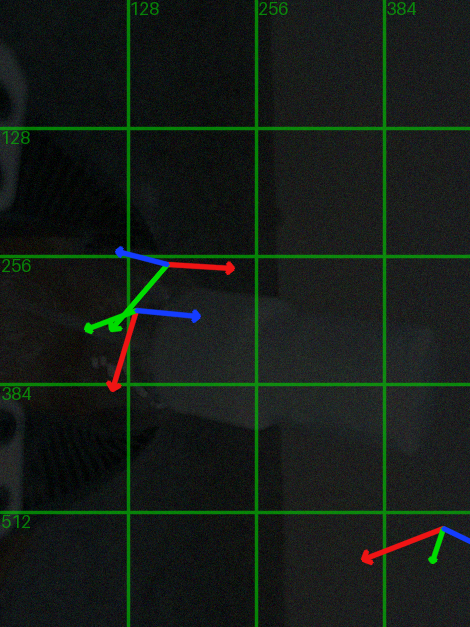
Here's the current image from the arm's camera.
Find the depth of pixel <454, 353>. ~254 mm.
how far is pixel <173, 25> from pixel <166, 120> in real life ~53 mm.
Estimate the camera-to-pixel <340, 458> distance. ~309 mm.
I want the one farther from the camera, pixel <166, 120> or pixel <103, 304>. Pixel <166, 120>.
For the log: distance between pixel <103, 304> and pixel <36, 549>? ~152 mm.
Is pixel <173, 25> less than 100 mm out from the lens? No.
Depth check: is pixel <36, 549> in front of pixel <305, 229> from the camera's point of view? Yes.
